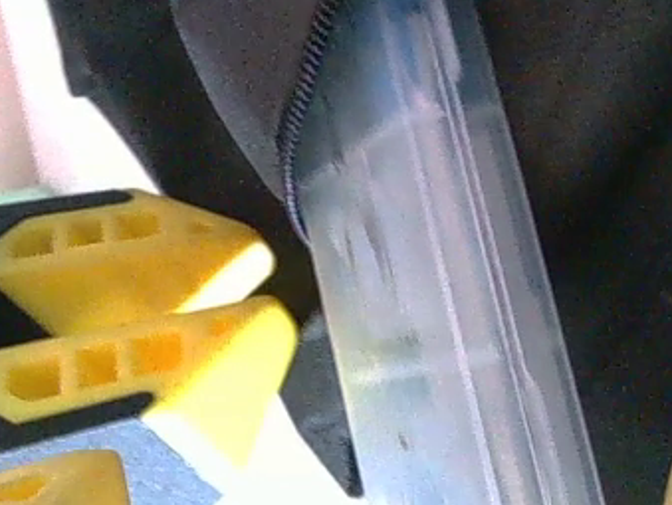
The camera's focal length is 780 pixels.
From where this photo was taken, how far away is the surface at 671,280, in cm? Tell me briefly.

The depth is 10.8 cm.

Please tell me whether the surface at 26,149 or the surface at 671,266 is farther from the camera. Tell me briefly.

Looks like the surface at 26,149.

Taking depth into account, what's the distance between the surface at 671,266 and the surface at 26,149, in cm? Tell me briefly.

About 75.6 cm.

